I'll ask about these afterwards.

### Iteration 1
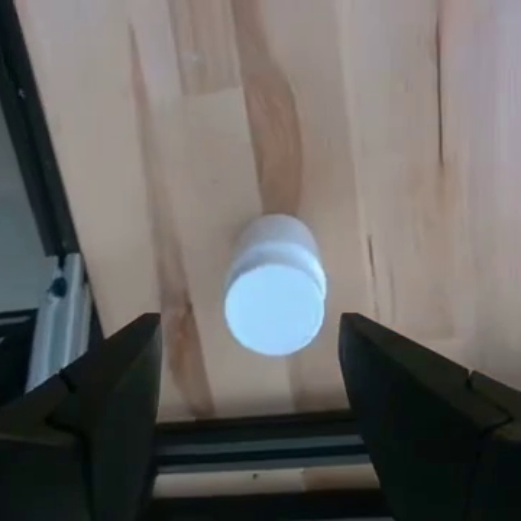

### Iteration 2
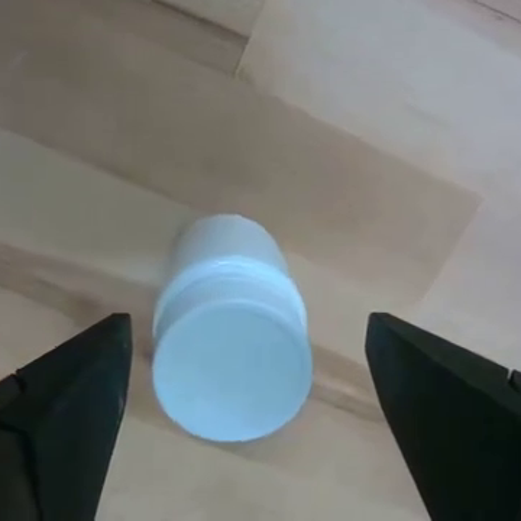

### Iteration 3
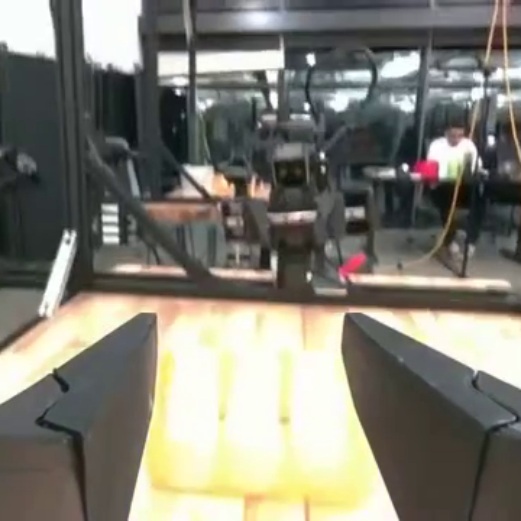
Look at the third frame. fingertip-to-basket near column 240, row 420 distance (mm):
249
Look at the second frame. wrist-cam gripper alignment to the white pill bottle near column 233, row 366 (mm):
7 to the left, then 1 down
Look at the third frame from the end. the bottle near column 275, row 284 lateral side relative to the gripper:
right
